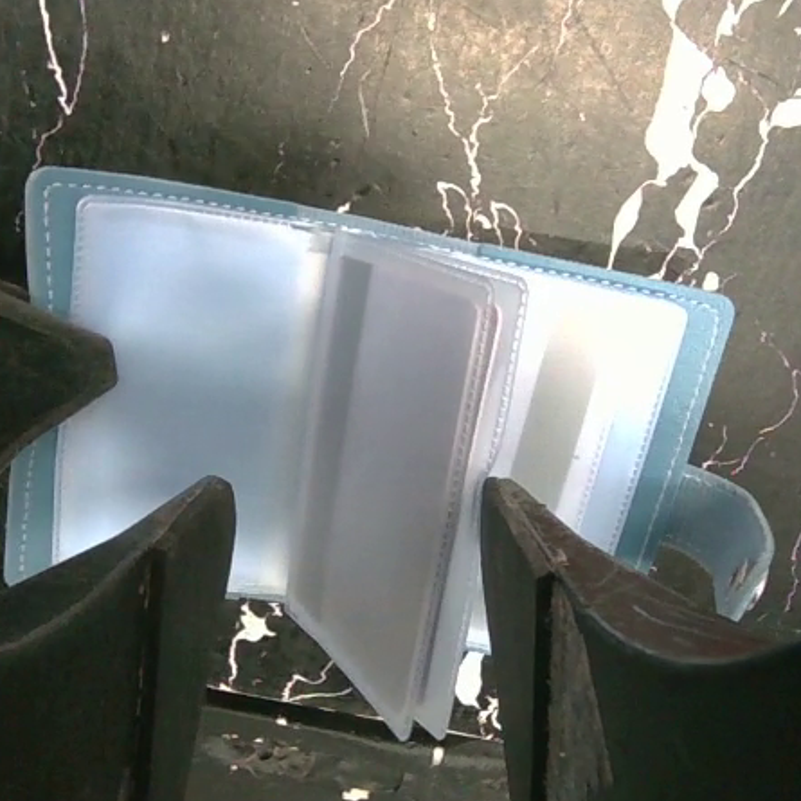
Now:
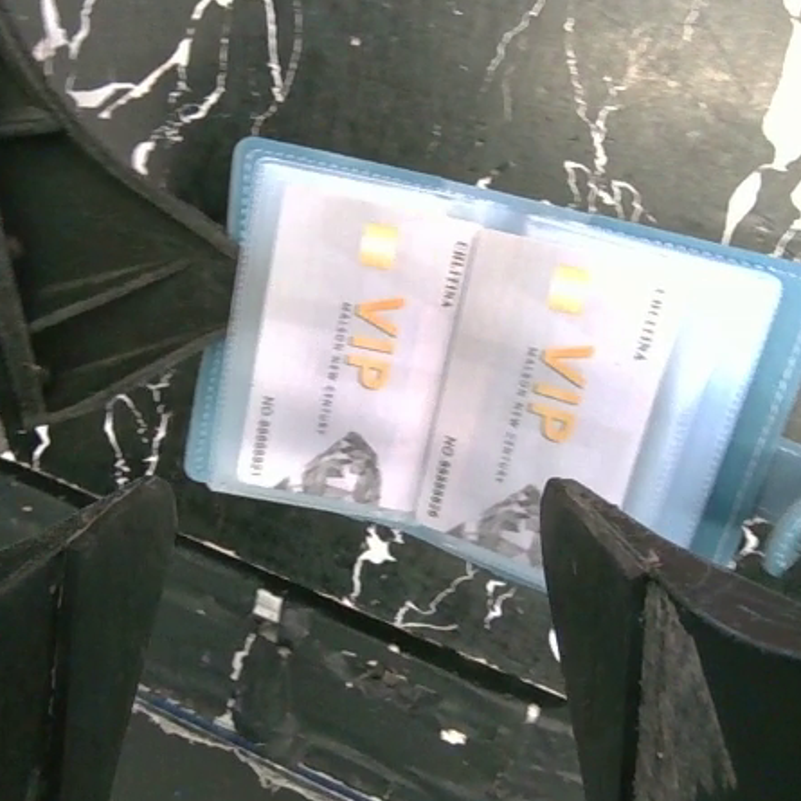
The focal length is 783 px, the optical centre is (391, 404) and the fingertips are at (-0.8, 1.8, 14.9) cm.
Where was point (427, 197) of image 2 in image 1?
[283, 228]
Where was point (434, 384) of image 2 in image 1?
[313, 448]
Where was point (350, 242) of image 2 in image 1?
[199, 289]
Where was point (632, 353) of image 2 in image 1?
[534, 395]
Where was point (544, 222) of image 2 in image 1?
[423, 256]
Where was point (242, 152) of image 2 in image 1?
[36, 187]
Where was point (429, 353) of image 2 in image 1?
[304, 415]
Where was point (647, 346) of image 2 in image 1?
[553, 386]
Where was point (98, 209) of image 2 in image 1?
out of view
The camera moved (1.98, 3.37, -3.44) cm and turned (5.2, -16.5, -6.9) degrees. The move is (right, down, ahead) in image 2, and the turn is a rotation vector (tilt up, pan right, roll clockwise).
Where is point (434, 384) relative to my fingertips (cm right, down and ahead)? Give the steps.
In image 1: (313, 448)
Lens distortion: small
Corrected for the turn = (313, 448) rotated by (-5.2, 16.5, 6.9) degrees = (531, 525)
Shift in y = 525 - 384 = 141 px
Pixels from centre = 525 - 404 = 121 px
Depth = (focal length * move down - pixels from centre * move ahead) / shift = (783 * 3.37 - 121 * (-3.44)) / 141 = (2638.71 - (-416.24)) / 141 = 3054.95 / 141 = 21.7 cm
Right of the camera = (x - centre x) * depth / focal length = (434 - 391) * 21.7 / 783 = 1.2 cm
Down from the camera = (y - centre y) * depth / focal length = (384 - 404) * 21.7 / 783 = -0.6 cm
Offset = (right, down, depth) - fingertips = (1.2, -0.6, 21.7) - (-0.8, 1.8, 14.9) = (2.0, -2.4, 6.8) cm
Would the fingertips close on that exact spot? no
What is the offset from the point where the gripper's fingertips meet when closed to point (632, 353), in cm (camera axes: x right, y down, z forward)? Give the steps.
In image 1: (534, 395)
Lens distortion: small
Corrected for the turn = (534, 395) rotated by (-5.2, 16.5, 6.9) degrees = (784, 503)
Shift in x = 784 - 632 = 152 px
Pixels from centre = 784 - 391 = 393 px
Depth = (focal length * move right - pixels from centre * move ahead) / shift = (783 * 1.98 - 393 * (-3.44)) / 152 = (1550.34 - (-1351.92)) / 152 = 2902.26 / 152 = 19.1 cm
Right of the camera = (x - centre x) * depth / focal length = (632 - 391) * 19.1 / 783 = 5.9 cm
Down from the camera = (y - centre y) * depth / focal length = (353 - 404) * 19.1 / 783 = -1.2 cm
Offset = (right, down, depth) - fingertips = (5.9, -1.2, 19.1) - (-0.8, 1.8, 14.9) = (6.7, -3.0, 4.2) cm
Would the fingertips close on that exact spot? no
